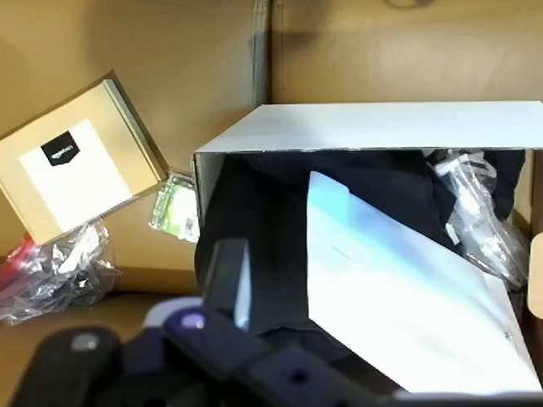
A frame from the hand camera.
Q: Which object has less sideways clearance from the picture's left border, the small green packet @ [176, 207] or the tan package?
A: The tan package.
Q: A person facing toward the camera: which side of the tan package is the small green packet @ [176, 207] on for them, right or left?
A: Left.
